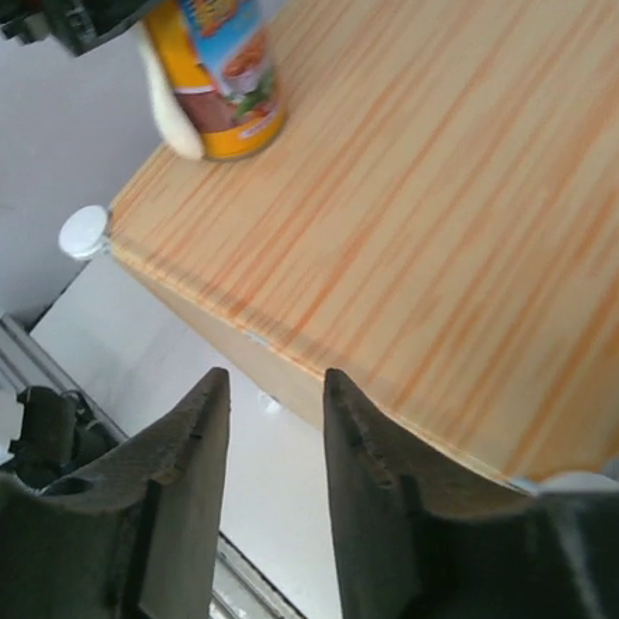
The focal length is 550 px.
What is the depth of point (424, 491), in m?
0.071
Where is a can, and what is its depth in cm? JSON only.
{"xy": [207, 31], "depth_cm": 25.1}
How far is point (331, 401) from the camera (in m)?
0.120
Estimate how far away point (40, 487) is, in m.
0.539
